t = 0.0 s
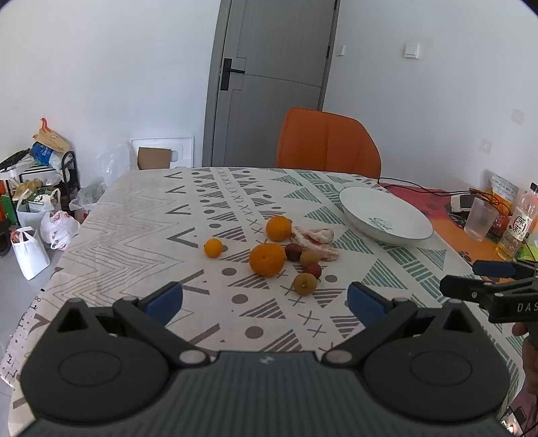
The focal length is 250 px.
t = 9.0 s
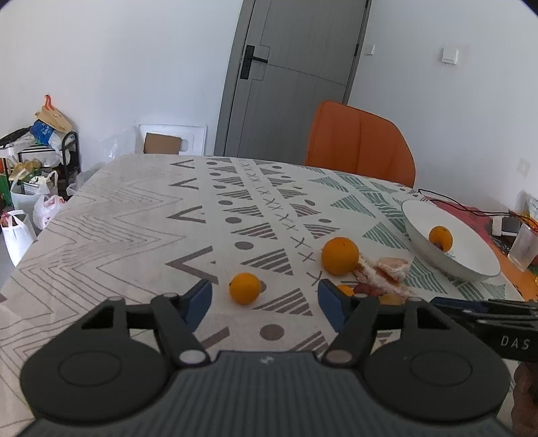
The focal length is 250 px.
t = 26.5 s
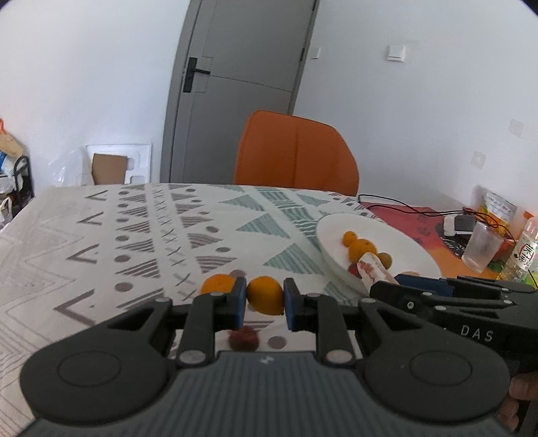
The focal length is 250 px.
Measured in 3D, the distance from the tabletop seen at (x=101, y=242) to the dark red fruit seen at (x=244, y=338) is twenty-one centimetres.
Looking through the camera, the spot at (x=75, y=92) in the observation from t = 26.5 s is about one hundred three centimetres away.
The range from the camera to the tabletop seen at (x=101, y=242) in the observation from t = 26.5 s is twenty-six centimetres.
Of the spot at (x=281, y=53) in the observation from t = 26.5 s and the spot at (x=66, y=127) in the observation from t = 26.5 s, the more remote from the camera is the spot at (x=281, y=53) in the observation from t = 26.5 s.
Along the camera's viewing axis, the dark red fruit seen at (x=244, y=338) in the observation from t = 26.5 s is nineteen centimetres out.
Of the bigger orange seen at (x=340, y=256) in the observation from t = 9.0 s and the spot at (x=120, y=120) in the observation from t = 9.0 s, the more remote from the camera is the spot at (x=120, y=120) in the observation from t = 9.0 s.
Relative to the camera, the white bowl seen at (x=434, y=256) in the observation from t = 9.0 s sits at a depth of twenty-seven centimetres.
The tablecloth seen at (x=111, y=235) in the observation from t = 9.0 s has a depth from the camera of twenty-one centimetres.
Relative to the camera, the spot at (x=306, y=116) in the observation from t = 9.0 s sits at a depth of one hundred sixty-two centimetres.
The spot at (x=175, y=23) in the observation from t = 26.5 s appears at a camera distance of one hundred eight centimetres.
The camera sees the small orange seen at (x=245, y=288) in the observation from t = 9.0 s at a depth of eighteen centimetres.
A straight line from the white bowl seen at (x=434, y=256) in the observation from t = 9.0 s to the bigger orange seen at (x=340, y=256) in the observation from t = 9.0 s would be fifteen centimetres long.
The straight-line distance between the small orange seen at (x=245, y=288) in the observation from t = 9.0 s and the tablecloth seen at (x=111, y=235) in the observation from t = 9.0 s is fifteen centimetres.
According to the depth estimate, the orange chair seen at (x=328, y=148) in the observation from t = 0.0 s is ninety-six centimetres from the camera.
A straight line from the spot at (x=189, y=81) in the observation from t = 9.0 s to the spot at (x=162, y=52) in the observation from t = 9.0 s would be twenty-eight centimetres long.
